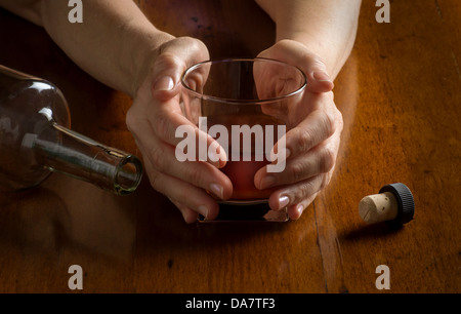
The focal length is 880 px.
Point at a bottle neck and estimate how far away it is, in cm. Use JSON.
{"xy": [87, 160], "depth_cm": 61.6}
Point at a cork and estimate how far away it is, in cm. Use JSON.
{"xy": [378, 207], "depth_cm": 59.1}
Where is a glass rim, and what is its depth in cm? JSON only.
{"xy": [242, 101], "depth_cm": 53.5}
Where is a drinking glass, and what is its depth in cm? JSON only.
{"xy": [245, 122], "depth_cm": 55.8}
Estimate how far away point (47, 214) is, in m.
0.614
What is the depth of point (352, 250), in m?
0.580
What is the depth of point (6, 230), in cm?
60.2
